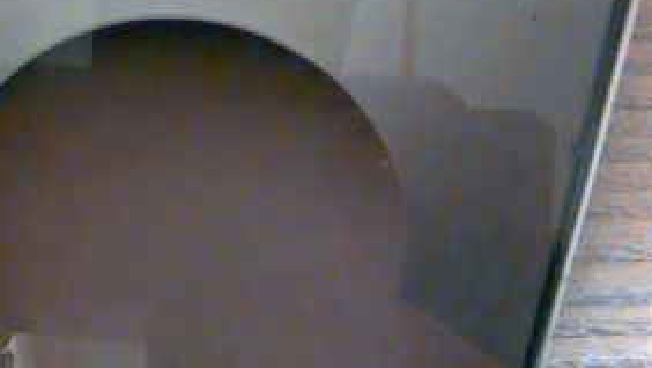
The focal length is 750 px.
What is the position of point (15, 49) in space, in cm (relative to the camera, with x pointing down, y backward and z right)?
(-1.2, -6.4, -2.8)

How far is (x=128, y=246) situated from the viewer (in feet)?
0.239

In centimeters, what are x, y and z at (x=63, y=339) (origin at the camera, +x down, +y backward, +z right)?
(1.6, -7.5, -2.7)

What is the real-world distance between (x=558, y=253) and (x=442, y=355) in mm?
16

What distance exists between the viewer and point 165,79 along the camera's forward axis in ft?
0.222

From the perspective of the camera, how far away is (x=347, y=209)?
7.6 cm

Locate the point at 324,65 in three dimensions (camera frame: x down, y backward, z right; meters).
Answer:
(-0.011, -0.070, 0.000)

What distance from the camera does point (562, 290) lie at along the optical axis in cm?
9.3

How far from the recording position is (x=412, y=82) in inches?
2.83

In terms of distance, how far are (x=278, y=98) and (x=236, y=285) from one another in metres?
0.020

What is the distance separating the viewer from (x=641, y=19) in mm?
82

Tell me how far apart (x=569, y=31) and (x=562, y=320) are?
0.122 feet

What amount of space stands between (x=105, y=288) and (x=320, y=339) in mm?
23

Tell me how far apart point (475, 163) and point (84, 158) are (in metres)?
0.037

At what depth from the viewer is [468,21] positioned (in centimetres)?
7.1

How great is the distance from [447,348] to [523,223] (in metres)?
0.016

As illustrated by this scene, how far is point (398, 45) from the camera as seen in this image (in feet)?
0.231

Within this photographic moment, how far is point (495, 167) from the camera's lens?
0.252 ft
